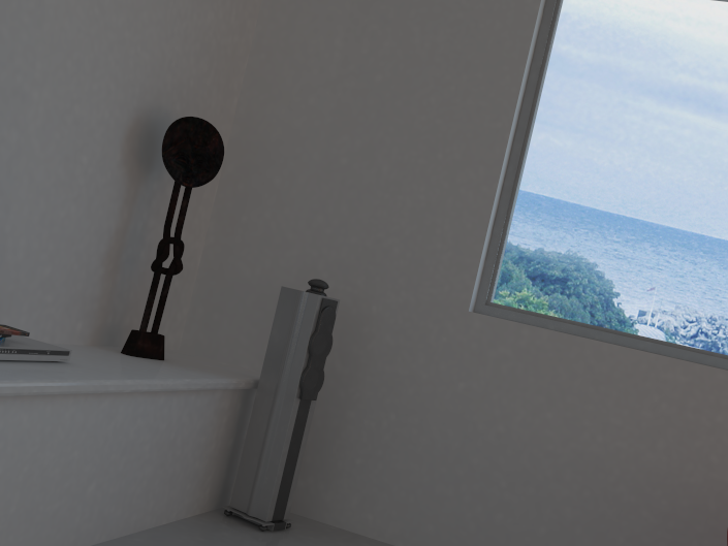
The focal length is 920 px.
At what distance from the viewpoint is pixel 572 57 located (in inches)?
179

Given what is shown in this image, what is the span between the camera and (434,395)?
4.46m

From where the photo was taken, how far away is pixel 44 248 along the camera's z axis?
12.4 feet

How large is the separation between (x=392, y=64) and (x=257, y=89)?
0.76 metres

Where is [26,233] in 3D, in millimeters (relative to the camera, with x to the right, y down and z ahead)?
(-1334, -154, 3674)

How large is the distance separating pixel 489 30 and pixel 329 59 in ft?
2.79

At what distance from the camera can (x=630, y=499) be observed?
411cm

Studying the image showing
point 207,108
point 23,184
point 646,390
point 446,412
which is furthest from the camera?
point 207,108

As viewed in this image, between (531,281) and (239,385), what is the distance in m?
1.50

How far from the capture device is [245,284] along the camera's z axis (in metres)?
4.85

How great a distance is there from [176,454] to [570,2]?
9.47ft

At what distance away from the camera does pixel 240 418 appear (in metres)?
4.42

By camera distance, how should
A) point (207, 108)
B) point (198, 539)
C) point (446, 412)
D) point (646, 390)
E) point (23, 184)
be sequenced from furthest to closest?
point (207, 108)
point (446, 412)
point (646, 390)
point (198, 539)
point (23, 184)

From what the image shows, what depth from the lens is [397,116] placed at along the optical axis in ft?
15.4

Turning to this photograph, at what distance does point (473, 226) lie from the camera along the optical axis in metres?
4.49

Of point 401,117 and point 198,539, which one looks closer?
point 198,539

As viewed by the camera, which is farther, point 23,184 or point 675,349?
point 675,349

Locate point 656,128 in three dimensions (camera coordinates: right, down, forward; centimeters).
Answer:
(140, -69, 438)

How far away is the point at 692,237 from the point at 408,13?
181 centimetres

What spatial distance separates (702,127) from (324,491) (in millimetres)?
2556

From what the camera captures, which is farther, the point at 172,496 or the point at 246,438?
the point at 246,438

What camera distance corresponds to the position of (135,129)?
4.20 meters

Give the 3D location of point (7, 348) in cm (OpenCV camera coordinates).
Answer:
(-121, 26, 314)
